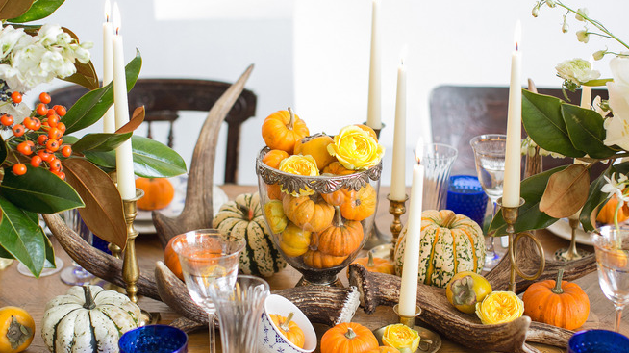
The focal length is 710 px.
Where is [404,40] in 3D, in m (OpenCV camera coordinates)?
(0.51, -0.77, 4.00)

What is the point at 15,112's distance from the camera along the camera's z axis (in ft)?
3.24

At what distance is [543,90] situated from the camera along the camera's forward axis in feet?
6.82

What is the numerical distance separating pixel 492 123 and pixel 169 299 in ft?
4.89

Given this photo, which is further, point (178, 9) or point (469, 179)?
point (178, 9)

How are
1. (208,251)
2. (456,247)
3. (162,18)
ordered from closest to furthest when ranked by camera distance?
(208,251)
(456,247)
(162,18)

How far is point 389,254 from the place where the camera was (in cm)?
139

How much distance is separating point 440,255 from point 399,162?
7.2 inches

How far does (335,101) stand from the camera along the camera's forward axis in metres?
4.15

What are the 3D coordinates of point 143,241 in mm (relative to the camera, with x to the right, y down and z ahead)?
(-350, 134, 1458)

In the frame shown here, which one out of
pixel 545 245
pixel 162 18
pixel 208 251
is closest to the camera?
pixel 208 251

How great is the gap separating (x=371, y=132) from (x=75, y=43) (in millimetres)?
437

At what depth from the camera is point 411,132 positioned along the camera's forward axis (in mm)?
4230

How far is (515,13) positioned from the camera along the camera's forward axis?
3841mm

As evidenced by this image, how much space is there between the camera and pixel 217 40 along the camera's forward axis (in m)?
4.17

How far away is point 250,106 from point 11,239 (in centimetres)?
139

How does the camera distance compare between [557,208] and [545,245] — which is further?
[545,245]

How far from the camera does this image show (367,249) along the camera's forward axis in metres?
1.45

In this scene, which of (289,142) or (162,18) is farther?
(162,18)

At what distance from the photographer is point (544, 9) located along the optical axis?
3825 millimetres

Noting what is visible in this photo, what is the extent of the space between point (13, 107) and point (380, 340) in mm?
616

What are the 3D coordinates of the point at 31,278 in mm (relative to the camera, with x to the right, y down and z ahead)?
(-514, 185, 1296)

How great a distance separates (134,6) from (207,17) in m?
0.42
